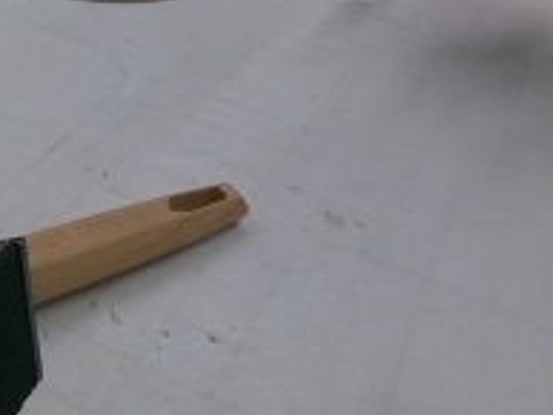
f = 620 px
sensor-to-spot at pixel (259, 390) distance: 181 mm.
farther from viewpoint the spot at pixel (362, 84) vs the spot at pixel (10, 87): The spot at pixel (362, 84).
depth to the spot at pixel (70, 27): 317 mm.
depth of the spot at pixel (204, 90): 294 mm.
